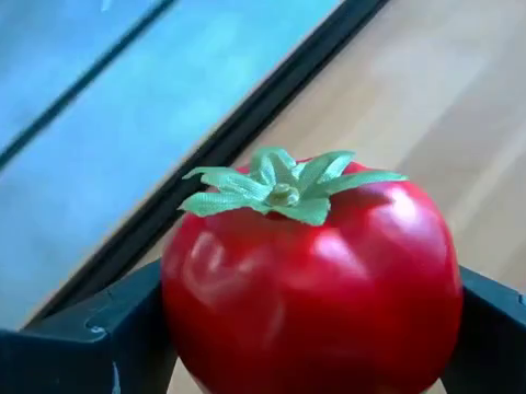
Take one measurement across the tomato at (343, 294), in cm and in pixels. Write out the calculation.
Physical size ≈ 6.2 cm
Edges: (169, 322), (458, 277)
Size in the image = √((458 - 169)² + (322 - 277)²) = 292 px
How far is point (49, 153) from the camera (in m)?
1.414
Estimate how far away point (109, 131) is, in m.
1.388
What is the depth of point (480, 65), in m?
0.270
